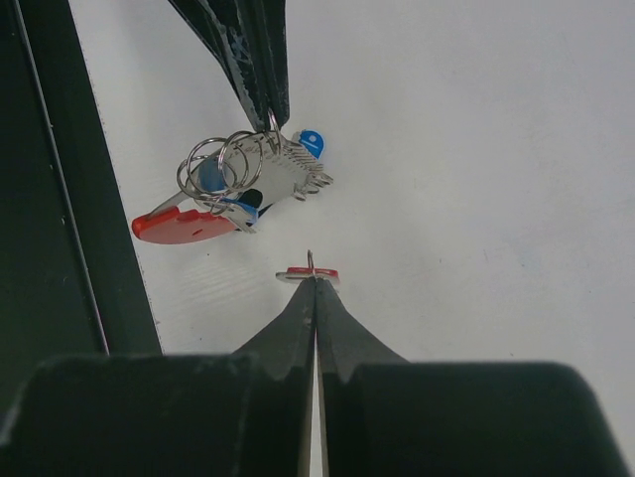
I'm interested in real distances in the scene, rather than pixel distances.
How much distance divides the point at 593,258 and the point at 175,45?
0.41m

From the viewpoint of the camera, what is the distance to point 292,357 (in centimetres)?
7.8

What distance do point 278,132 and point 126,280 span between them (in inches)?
7.11

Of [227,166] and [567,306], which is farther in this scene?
[567,306]

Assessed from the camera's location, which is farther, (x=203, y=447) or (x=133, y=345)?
(x=133, y=345)

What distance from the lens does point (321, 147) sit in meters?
0.30

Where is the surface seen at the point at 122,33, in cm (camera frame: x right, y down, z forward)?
(-15.2, -16.3, 29.8)

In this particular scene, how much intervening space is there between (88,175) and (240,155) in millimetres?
183

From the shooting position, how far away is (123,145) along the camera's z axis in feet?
0.93

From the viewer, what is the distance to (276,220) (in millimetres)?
296

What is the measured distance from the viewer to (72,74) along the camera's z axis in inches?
11.19

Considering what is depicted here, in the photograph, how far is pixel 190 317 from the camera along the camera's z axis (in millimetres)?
271

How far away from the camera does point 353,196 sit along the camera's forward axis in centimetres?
31.3

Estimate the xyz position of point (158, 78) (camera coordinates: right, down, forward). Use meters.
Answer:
(-0.124, -0.128, 0.297)

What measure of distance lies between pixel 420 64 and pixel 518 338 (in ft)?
0.84

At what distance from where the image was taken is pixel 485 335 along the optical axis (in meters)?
0.32

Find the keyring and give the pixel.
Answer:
(220, 164)

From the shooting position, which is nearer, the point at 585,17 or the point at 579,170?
the point at 579,170
